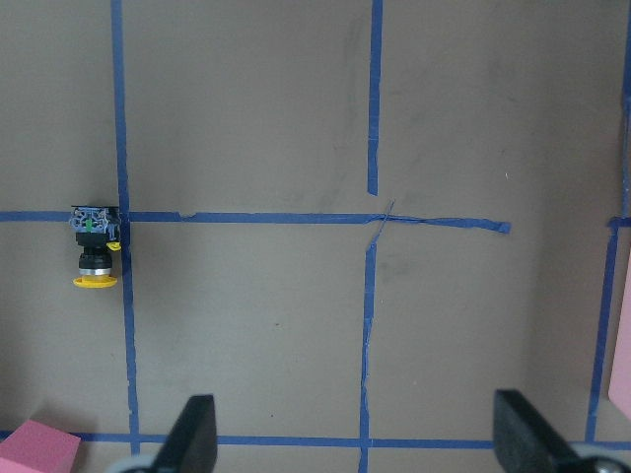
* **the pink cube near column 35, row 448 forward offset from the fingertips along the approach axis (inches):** 10.4
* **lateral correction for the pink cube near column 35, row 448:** left
